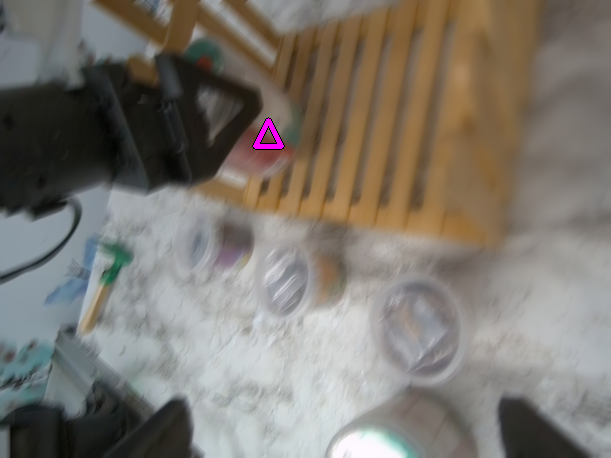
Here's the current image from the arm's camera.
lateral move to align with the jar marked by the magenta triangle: Left: 6 centimetres
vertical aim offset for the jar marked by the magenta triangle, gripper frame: Up: 4 centimetres
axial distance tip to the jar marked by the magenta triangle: 21 centimetres
